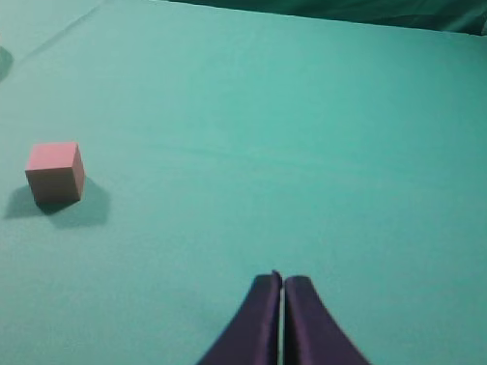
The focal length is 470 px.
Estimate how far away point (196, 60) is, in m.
0.541
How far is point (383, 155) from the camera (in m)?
0.404
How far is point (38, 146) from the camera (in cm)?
34.0
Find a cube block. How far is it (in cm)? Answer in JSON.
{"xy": [55, 172], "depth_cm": 32.2}
